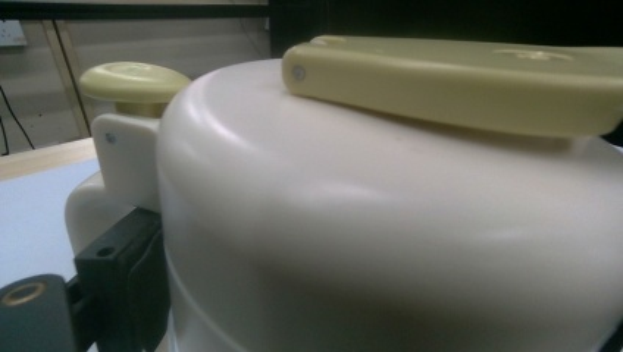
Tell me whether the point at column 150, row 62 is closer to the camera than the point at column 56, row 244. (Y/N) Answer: N
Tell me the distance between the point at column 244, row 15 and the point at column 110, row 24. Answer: 509 mm
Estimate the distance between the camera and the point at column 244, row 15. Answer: 1353 mm
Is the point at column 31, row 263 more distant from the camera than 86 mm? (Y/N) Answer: Y
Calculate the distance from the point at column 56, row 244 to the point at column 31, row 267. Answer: 20 mm
